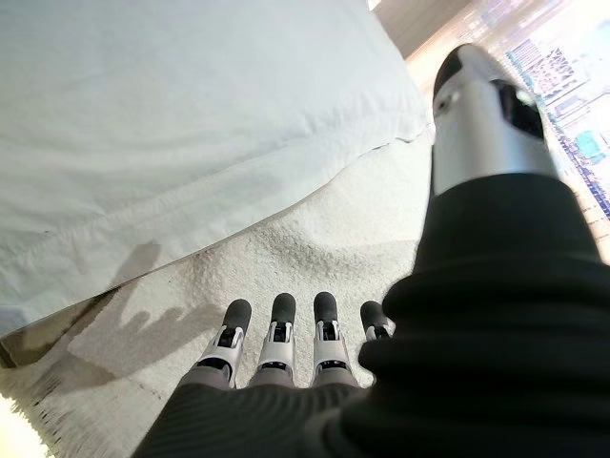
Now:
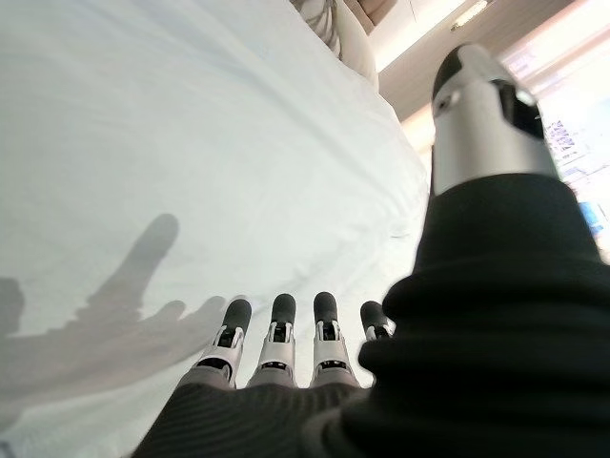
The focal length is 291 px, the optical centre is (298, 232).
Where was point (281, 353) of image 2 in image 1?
on the gripper
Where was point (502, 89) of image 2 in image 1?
on the gripper
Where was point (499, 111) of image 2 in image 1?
on the gripper
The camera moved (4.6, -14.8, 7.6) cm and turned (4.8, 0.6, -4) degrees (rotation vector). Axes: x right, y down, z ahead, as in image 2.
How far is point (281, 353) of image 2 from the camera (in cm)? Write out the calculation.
In image 1: it moves with the camera, so can't triangulate
Estimated depth ≈ 9.6 cm
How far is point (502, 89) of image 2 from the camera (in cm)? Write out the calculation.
In image 1: it moves with the camera, so can't triangulate
Estimated depth ≈ 6.3 cm
